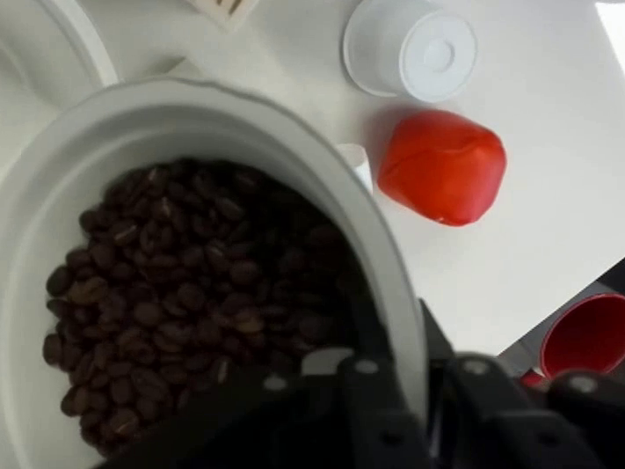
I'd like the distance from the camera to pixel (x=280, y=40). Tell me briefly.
Its depth is about 0.299 meters.

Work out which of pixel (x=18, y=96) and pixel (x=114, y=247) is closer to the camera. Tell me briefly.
Pixel (x=114, y=247) sits closer.

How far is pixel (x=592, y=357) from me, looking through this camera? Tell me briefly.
Its depth is about 0.535 meters.

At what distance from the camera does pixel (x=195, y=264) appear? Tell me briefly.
Roughly 0.187 meters from the viewpoint.

